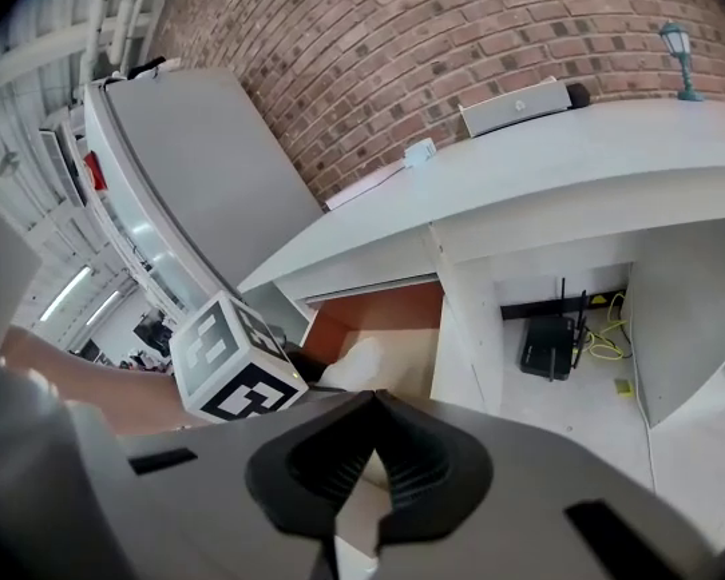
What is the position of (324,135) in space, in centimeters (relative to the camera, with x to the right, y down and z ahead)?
(-14.7, -57.3, 64.5)

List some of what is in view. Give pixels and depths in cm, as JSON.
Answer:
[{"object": "drawer", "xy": [384, 312], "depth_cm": 34.4}]

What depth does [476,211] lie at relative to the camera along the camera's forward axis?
153 millimetres

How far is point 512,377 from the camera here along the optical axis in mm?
605

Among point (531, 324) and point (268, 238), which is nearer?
point (268, 238)

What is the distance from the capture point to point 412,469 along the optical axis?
68 mm

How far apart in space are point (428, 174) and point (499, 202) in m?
0.12

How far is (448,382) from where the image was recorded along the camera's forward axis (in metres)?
0.21

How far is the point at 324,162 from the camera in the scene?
0.72 metres

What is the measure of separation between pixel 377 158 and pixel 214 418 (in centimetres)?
77.5

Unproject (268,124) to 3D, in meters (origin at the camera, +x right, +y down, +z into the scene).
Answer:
(-0.405, -0.696, 0.682)

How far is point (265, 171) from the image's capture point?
0.61 m

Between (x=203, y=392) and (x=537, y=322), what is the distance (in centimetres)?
98.0

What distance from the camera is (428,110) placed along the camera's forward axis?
0.47 metres

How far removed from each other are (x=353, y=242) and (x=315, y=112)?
0.77 metres

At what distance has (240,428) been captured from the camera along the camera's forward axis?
6.3 cm

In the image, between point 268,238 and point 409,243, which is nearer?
point 409,243

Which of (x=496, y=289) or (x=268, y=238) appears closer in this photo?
(x=268, y=238)
